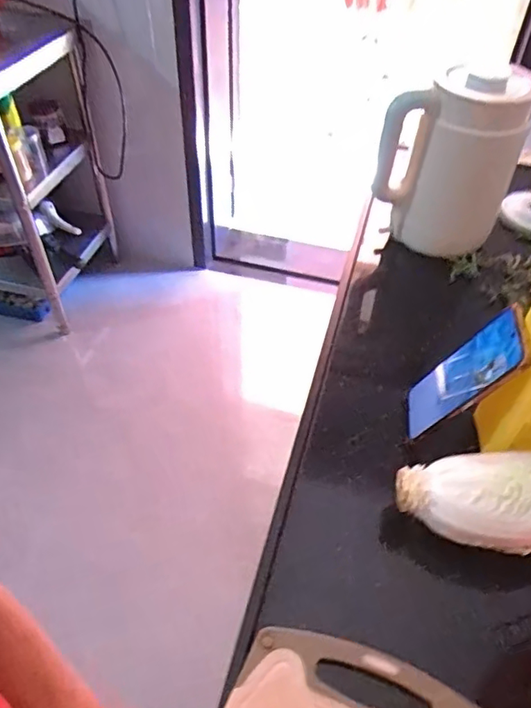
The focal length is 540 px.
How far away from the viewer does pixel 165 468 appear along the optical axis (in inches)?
61.22

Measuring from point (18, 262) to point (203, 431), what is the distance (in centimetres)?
83.1

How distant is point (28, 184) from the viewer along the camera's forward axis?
4.914ft

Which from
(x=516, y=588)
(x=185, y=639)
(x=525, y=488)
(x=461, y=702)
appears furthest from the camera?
(x=185, y=639)

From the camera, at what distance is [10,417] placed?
173.9 cm

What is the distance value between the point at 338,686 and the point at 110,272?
1891mm

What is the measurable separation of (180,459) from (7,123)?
1039 millimetres

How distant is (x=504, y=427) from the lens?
519 millimetres

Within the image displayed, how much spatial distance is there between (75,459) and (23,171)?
839 millimetres

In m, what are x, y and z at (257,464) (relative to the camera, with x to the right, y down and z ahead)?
(-0.022, 0.312, 1.519)

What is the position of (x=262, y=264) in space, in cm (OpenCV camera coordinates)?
(-1.2, -35.2, 216.6)

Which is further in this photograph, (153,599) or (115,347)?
(115,347)

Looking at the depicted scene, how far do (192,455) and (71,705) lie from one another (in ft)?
3.997

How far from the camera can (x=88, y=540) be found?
1445 mm

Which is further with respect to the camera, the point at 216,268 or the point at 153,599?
the point at 216,268

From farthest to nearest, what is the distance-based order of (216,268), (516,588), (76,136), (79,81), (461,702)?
(216,268) > (76,136) > (79,81) > (516,588) > (461,702)

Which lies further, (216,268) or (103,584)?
(216,268)

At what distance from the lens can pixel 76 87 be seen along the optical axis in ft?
4.946

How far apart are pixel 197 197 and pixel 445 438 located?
168.9cm

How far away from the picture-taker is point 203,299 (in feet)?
6.176

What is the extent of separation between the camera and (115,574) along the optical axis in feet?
4.564

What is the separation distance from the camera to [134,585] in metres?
1.368

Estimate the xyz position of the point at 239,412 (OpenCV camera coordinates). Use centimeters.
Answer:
(-8.0, 17.7, 162.3)
